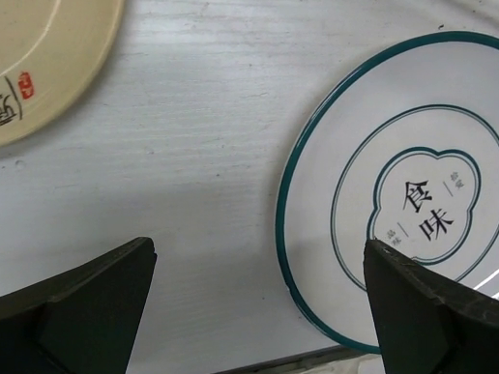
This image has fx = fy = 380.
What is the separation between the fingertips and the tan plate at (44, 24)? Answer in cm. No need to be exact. 12
